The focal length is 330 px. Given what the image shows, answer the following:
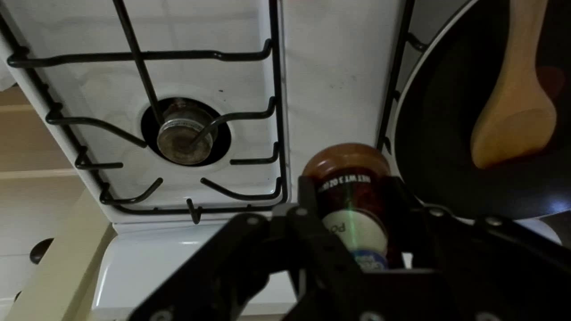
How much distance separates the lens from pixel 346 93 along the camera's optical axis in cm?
32.7

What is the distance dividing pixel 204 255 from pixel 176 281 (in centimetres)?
1.2

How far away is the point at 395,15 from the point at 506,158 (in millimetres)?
181

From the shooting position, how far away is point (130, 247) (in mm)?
445

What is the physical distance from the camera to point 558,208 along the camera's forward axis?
0.319 meters

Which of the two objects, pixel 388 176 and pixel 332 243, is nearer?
pixel 332 243

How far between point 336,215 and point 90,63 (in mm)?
297

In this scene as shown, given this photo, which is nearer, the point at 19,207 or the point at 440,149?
the point at 440,149

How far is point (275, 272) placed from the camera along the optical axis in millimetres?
121

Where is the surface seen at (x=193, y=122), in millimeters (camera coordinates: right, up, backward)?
(-101, 43, -355)

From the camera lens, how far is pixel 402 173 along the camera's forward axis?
0.968ft

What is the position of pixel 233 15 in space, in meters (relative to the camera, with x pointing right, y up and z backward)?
(-0.047, 0.128, -0.286)

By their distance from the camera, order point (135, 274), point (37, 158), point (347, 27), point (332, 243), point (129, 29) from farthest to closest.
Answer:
point (37, 158)
point (135, 274)
point (347, 27)
point (129, 29)
point (332, 243)

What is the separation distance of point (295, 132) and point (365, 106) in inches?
3.06

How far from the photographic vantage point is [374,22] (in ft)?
0.932

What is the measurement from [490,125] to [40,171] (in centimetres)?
111.1

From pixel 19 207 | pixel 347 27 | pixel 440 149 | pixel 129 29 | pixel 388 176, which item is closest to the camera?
pixel 388 176

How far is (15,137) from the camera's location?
3.571 feet

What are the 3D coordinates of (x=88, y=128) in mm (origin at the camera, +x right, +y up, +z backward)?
(-220, 37, -361)

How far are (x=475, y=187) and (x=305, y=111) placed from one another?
190 mm

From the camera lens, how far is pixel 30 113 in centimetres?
121.2

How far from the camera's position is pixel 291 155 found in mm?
376
